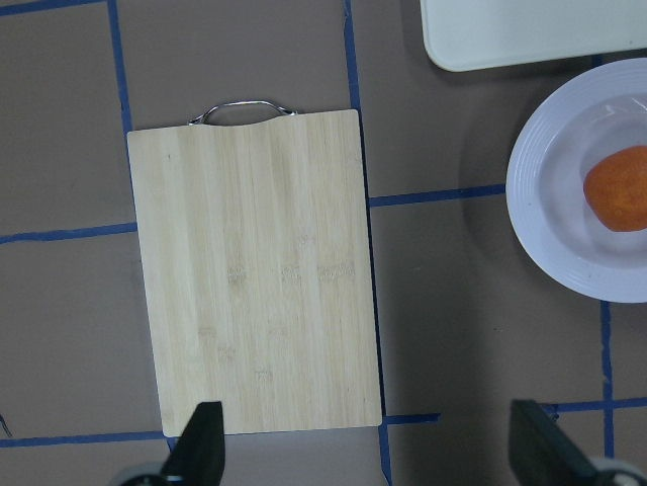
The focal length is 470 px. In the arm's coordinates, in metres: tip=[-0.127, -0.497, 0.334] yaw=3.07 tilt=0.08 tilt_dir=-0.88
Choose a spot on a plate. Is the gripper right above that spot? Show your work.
Plate: pixel (593, 116)
Spot straight below the gripper: (357, 282)
Offset right in the picture ≈ 0.227 m
Offset up in the picture ≈ 0.158 m
Picture right, in the arm's axes = (cos(yaw), sin(yaw)) = (cos(3.07), sin(3.07)) = (-0.997, 0.072)
Picture up, in the arm's axes = (-sin(yaw), cos(yaw)) = (-0.072, -0.997)
Move = offset right × picture right + offset up × picture up = 0.227 × (-0.997, 0.072) + 0.158 × (-0.072, -0.997) = (-0.238, -0.141) m
Goal = tip + move = (-0.127, -0.497) + (-0.238, -0.141) = (-0.365, -0.638) m
Length of the move = √((-0.238)² + (-0.141)²) = 0.277 m
Lined up (within 0.02 m)? 0.277 ≥ 0.02, so no
